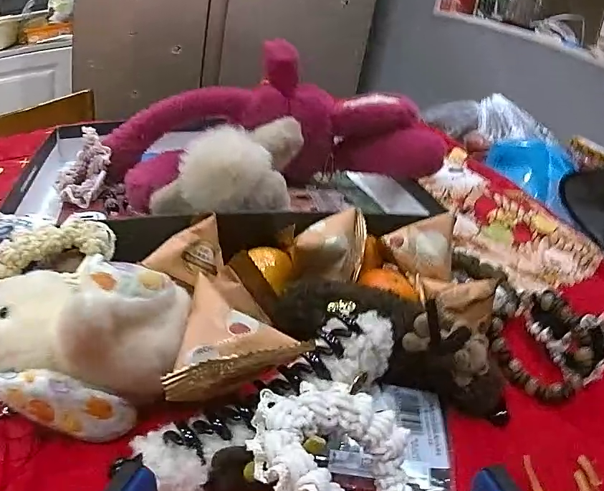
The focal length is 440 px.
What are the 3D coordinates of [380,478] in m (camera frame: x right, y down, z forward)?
(0.030, 0.087, 0.148)

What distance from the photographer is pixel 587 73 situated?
2.268ft

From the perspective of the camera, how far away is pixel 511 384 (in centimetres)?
22.1

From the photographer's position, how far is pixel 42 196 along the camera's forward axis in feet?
1.014

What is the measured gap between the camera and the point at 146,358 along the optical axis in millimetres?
155

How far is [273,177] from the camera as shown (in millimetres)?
277

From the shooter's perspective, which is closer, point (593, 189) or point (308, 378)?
point (308, 378)

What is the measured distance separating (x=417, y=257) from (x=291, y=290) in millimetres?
87

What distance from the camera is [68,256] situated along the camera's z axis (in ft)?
0.697

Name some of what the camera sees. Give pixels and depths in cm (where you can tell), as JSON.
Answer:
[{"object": "packets", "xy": [220, 342], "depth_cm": 15.6}, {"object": "bear", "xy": [276, 134], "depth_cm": 30.1}, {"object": "scrunchie", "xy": [341, 479]}]

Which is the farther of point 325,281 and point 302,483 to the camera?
point 325,281

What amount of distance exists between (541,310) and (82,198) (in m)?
0.336

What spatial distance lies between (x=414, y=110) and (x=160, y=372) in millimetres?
305

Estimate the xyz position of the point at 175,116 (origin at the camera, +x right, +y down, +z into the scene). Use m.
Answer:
(-0.099, -0.106, 0.331)

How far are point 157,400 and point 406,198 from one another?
267 millimetres

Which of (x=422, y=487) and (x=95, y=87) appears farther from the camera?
(x=95, y=87)

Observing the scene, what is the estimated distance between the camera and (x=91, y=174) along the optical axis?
31.6cm

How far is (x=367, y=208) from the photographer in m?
0.365
